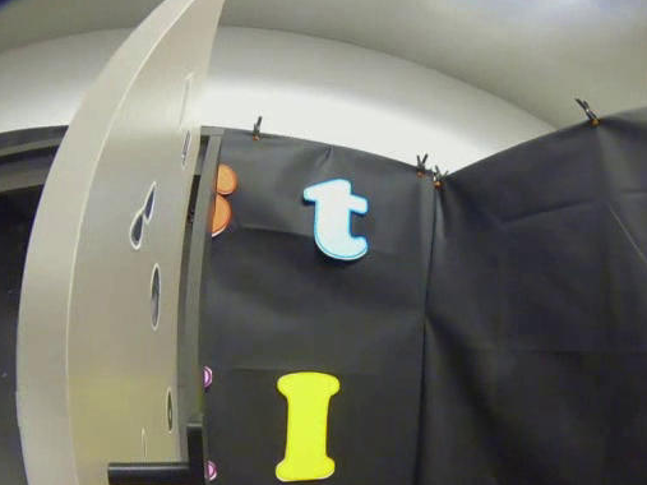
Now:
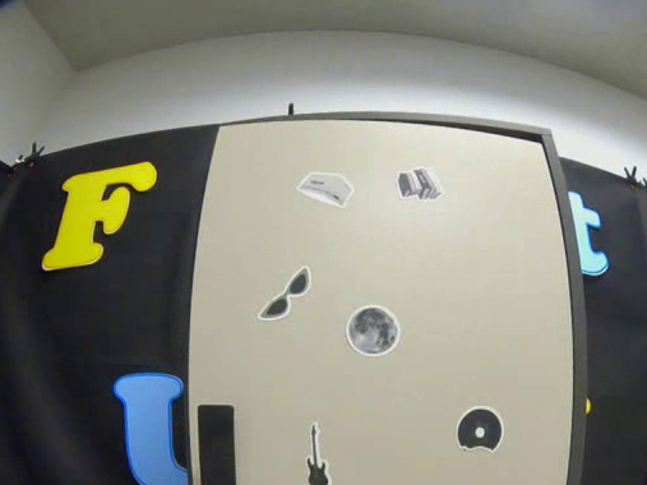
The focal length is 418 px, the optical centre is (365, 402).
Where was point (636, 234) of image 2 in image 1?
[412, 219]
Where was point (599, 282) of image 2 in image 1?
[353, 266]
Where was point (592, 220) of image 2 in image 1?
[358, 206]
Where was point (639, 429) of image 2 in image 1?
[397, 409]
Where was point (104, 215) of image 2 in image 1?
out of view
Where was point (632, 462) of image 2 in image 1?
[391, 441]
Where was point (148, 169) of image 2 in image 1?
out of view
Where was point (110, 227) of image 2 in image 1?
out of view
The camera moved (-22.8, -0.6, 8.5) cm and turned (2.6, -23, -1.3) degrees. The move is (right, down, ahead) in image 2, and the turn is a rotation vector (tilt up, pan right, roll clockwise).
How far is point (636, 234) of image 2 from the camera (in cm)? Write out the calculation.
Match in image 1: (412, 219)
Lens distortion: too large to triangulate
Depth ~ 102.3 cm
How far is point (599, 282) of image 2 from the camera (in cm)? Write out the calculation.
Match in image 1: (353, 266)
Lens distortion: too large to triangulate
Depth ~ 101.2 cm
